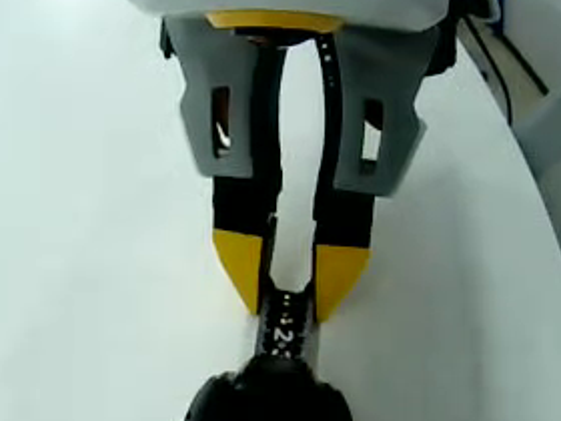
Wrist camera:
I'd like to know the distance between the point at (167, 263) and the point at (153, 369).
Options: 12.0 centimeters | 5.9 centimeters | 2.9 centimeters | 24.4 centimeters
5.9 centimeters
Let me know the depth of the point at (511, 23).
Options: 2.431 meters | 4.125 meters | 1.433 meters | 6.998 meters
2.431 meters
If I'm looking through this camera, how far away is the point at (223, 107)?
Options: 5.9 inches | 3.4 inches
5.9 inches
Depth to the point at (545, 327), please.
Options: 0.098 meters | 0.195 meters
0.195 meters
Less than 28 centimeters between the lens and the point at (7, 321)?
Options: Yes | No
Yes
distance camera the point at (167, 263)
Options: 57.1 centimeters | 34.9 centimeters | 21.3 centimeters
21.3 centimeters
